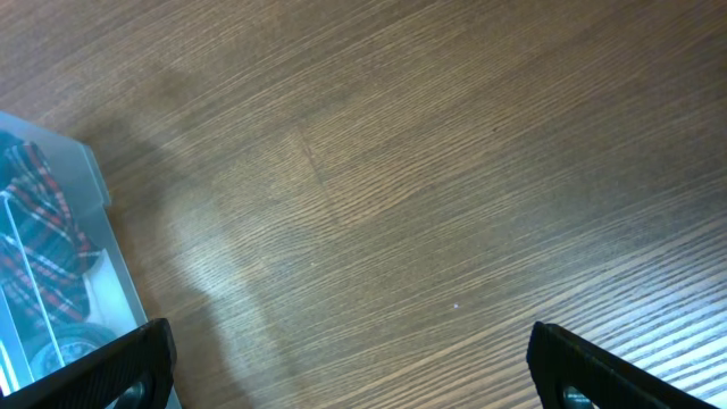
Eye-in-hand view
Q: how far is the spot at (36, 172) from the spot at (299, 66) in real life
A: I get 0.224 metres.
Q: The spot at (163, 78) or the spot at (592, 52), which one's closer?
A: The spot at (592, 52), I think.
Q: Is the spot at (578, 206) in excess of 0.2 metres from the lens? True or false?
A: True
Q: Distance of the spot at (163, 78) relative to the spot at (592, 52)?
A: It comes to 0.373 metres.
